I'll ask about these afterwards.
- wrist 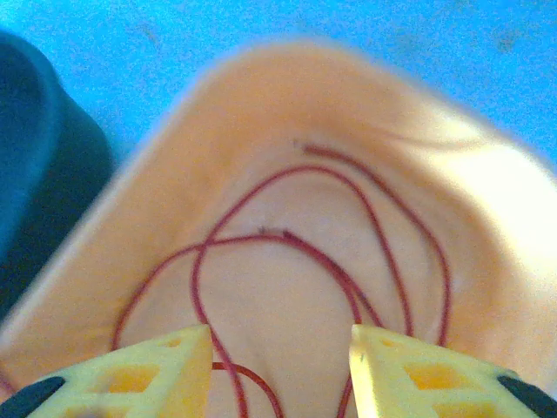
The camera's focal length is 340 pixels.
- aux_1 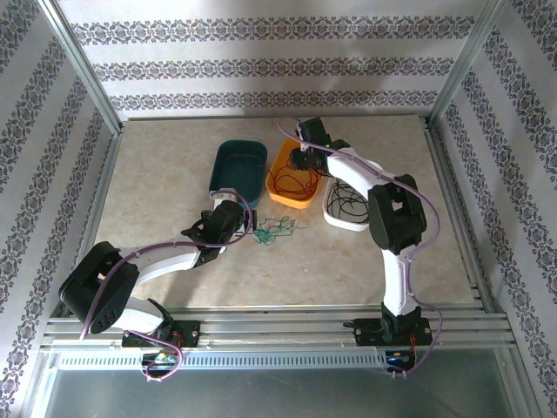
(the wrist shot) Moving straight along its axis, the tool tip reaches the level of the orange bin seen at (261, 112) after 10.5 centimeters.
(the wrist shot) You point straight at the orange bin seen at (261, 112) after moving 0.9 centimeters left and 4.3 centimeters up.
